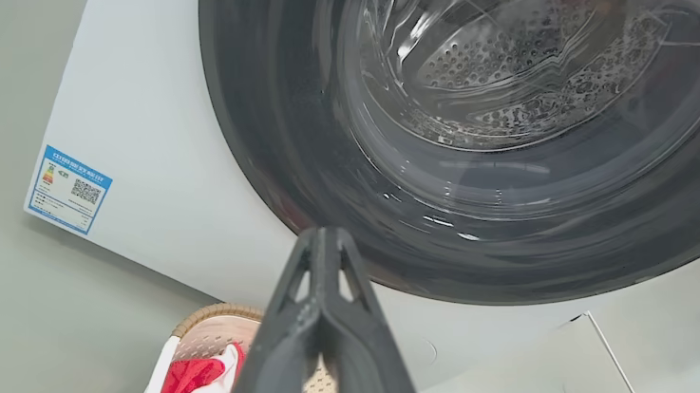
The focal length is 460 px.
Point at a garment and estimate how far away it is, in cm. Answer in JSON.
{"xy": [199, 379], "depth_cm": 45.2}
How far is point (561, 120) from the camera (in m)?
0.411
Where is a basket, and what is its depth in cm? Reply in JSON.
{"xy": [221, 324], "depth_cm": 46.7}
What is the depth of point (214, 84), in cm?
37.1
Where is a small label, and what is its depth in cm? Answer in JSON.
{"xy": [69, 189], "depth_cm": 50.4}
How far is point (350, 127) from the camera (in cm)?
40.6
